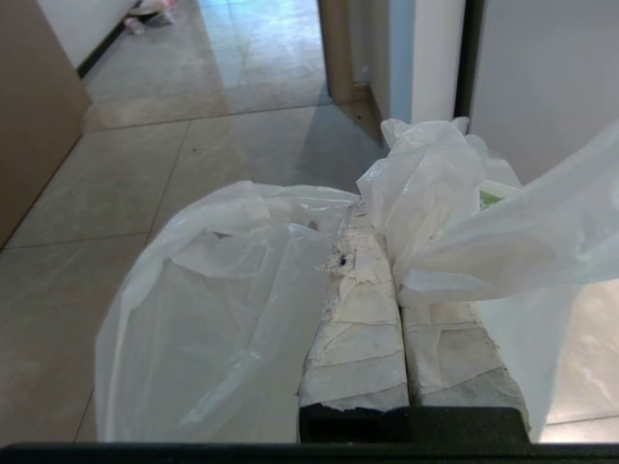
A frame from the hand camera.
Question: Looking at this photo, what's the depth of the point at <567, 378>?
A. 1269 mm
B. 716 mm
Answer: B.

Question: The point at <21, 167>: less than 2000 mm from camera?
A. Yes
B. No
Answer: A.

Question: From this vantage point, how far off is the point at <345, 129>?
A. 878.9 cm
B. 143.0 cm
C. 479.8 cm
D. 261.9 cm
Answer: B.

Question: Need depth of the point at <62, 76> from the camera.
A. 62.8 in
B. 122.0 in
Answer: A.

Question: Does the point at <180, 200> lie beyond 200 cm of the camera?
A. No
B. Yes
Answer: A.

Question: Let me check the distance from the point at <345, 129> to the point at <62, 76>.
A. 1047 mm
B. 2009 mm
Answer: A.

